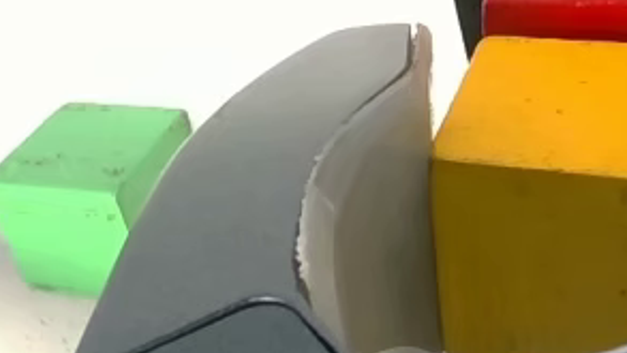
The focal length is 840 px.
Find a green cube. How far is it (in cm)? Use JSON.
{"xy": [67, 195], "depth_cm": 21.0}
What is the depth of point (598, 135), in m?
0.117
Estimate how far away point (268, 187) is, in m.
0.086
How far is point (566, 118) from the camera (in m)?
0.122
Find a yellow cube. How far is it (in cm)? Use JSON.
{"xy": [576, 144], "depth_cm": 11.6}
